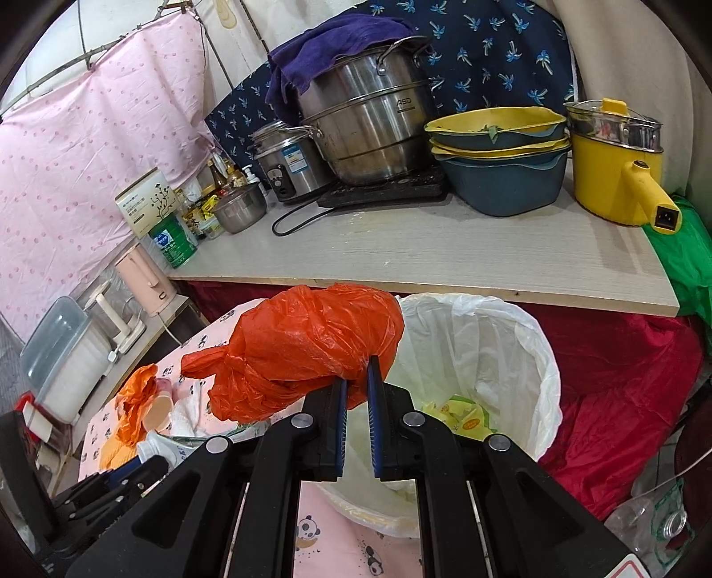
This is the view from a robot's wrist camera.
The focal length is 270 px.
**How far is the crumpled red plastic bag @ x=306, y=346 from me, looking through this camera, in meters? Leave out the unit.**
0.11

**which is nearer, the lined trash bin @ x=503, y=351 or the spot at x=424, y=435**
spot at x=424, y=435

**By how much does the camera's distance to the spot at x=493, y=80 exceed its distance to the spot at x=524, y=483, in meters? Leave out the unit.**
0.41

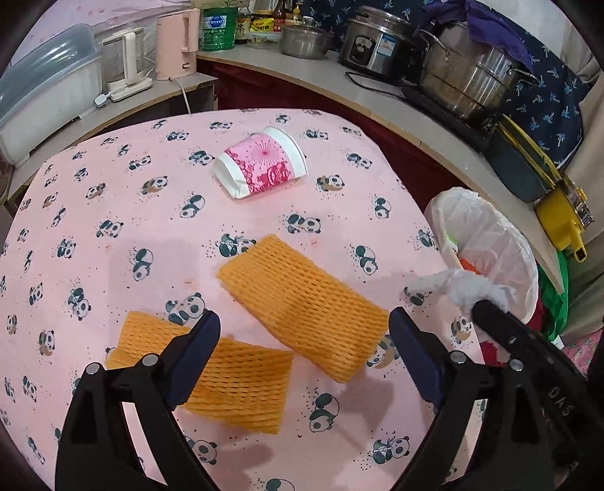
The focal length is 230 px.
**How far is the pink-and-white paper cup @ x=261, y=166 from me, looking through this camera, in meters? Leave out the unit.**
0.23

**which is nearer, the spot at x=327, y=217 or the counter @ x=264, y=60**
spot at x=327, y=217

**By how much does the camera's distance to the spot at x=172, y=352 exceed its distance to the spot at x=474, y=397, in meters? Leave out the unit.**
0.03

